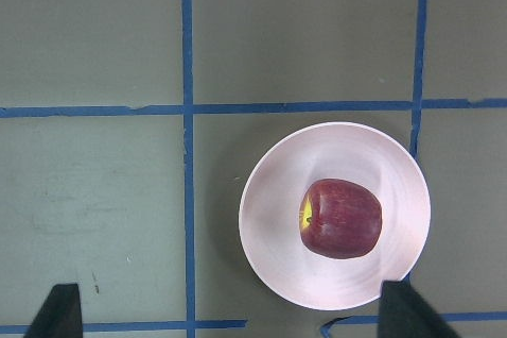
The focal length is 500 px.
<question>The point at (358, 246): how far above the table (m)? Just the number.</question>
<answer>0.078</answer>
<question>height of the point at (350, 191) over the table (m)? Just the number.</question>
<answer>0.065</answer>
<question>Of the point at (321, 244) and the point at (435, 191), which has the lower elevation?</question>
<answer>point at (435, 191)</answer>
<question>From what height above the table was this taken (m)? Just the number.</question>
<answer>0.523</answer>
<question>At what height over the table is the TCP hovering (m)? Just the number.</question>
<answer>0.371</answer>
